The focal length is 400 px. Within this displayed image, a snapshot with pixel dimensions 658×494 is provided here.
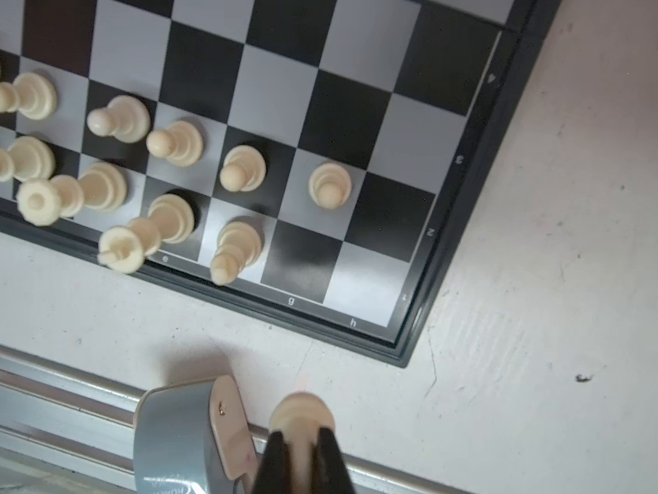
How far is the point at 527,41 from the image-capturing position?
0.437 feet

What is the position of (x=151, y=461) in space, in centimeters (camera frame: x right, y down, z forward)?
(-7.4, 8.3, 16.2)

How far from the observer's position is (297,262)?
160mm

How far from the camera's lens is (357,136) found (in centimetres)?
14.5

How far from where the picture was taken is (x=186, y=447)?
0.162 metres

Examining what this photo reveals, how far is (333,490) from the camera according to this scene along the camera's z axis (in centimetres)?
7.4

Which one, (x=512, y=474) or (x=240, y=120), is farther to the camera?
(x=512, y=474)

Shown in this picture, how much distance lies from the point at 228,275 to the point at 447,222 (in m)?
0.083

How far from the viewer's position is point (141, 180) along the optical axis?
5.94 inches

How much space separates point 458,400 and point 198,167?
0.524ft

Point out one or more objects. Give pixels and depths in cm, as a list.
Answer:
- grey stapler (182, 462): 16.1 cm
- small cream-white plastic chessman (301, 411): 10.2 cm

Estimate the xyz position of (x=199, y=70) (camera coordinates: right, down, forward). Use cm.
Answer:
(-4.8, -6.0, 13.8)

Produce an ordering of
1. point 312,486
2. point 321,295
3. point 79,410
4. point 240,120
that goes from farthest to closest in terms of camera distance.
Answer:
point 79,410 > point 321,295 > point 240,120 > point 312,486

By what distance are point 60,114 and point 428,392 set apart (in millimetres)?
200

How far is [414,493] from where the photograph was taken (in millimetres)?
218

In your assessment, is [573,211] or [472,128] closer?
[472,128]

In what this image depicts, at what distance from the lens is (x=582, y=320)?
0.188 meters

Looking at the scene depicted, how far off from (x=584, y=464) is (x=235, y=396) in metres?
0.176
